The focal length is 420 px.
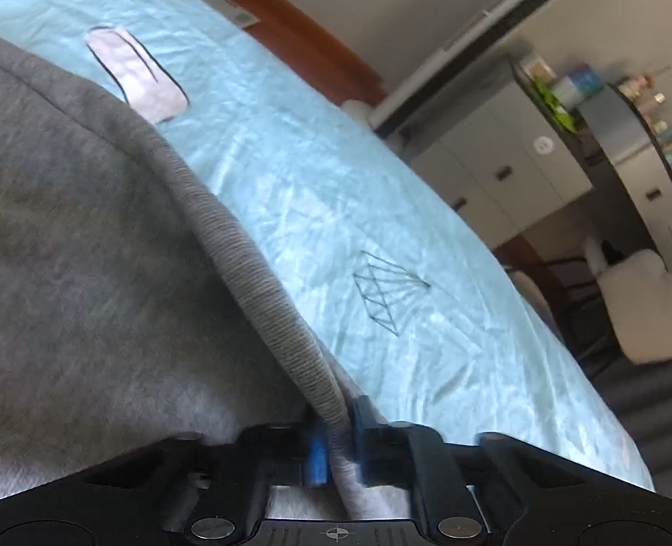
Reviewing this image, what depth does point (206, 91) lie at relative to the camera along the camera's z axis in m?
0.22

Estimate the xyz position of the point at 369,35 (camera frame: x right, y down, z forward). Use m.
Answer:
(0.124, -0.895, 1.395)

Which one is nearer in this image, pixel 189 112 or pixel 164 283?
pixel 164 283

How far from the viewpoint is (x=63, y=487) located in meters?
0.06

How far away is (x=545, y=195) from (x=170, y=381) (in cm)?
125.1

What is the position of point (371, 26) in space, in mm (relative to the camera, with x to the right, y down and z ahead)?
(129, -924, 1373)

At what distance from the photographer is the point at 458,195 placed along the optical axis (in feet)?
4.12

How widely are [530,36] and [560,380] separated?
132.0cm

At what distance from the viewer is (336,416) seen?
0.12 m

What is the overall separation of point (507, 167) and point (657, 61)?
0.78 metres

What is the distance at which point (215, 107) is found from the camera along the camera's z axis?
0.716ft

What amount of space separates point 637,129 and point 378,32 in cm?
95.3

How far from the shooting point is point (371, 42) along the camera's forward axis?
141.5 cm

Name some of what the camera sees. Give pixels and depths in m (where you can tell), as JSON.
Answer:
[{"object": "light blue bed sheet", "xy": [391, 205], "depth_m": 0.286}, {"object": "grey dresser", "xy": [503, 160], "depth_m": 1.129}, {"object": "pants", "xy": [279, 322]}, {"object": "white chair", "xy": [654, 306], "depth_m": 0.987}]

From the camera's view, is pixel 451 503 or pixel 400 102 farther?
pixel 400 102

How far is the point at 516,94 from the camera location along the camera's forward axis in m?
1.00

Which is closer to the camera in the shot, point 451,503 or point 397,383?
point 451,503

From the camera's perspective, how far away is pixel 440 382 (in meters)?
0.24
